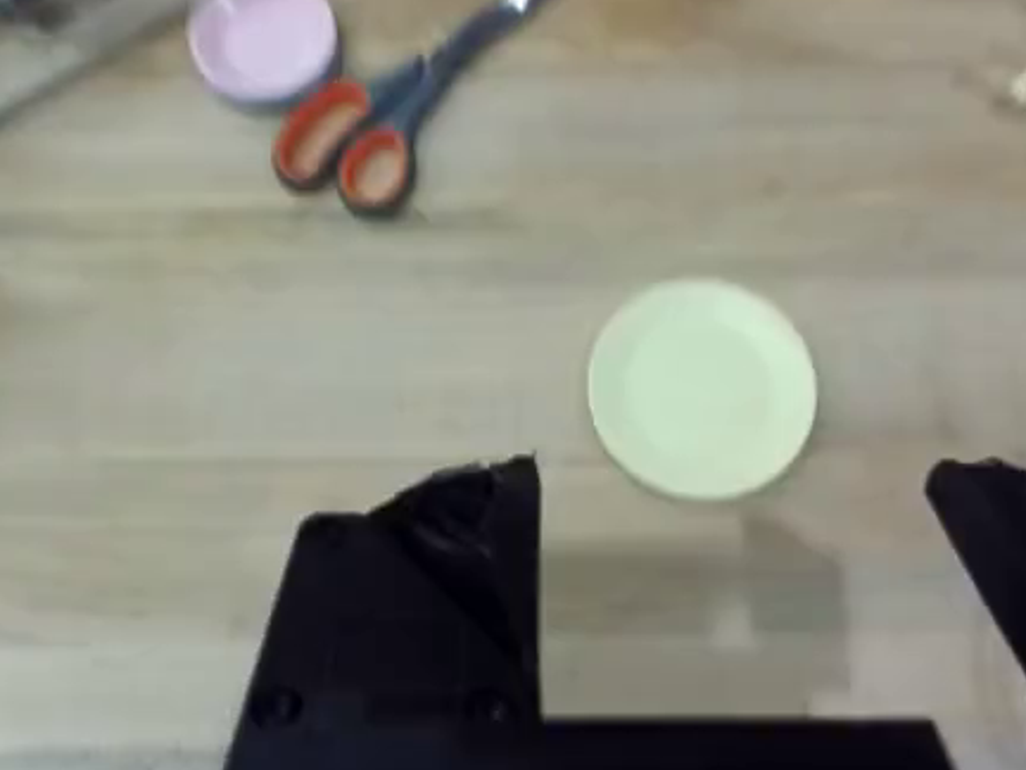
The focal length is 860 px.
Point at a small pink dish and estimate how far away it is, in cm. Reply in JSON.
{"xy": [264, 39], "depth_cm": 48.2}
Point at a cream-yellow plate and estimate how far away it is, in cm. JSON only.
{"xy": [706, 390], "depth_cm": 44.2}
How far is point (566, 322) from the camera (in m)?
0.453
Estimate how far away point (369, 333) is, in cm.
45.1
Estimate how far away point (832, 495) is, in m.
0.431
